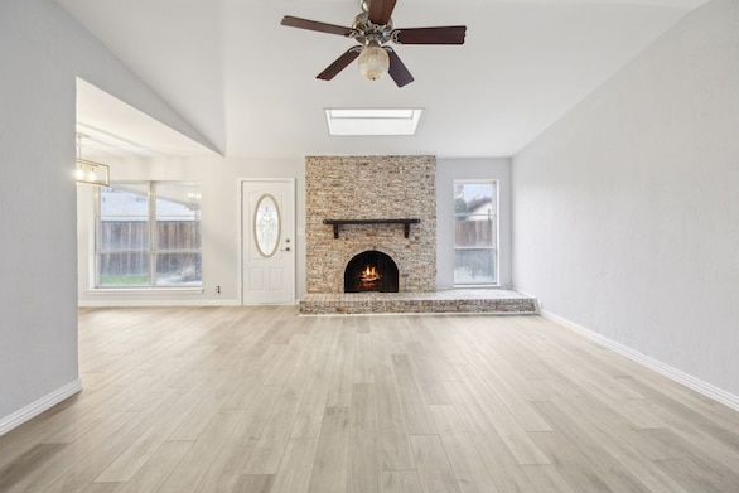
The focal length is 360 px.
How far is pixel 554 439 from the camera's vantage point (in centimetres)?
214

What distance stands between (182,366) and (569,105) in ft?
16.9

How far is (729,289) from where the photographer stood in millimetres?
2607

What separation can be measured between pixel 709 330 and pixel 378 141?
14.4 ft

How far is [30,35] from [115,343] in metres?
3.05

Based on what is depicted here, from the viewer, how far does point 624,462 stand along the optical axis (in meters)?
1.92

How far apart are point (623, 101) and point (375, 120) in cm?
319

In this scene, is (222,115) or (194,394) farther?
(222,115)

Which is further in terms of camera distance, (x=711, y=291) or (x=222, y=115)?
(x=222, y=115)

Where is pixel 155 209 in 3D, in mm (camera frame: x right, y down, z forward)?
(-3664, -635, 6272)

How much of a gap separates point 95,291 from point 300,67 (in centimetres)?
519

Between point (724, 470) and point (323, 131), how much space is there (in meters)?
4.96

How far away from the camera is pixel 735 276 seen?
256 cm

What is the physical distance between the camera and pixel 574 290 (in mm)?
4523

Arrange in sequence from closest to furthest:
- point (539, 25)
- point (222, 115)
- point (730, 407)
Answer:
point (730, 407), point (539, 25), point (222, 115)

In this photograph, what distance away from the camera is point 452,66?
3642 millimetres

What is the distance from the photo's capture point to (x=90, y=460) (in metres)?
2.00

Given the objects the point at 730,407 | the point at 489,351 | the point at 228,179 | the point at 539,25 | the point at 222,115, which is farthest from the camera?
the point at 228,179

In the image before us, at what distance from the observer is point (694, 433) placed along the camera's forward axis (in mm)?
2206

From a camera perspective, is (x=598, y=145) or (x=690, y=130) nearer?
(x=690, y=130)

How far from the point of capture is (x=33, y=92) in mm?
2487

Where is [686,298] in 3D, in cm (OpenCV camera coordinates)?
(260, 42, 295)

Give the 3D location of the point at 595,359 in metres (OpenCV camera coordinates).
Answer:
(2.19, 1.09, 3.50)
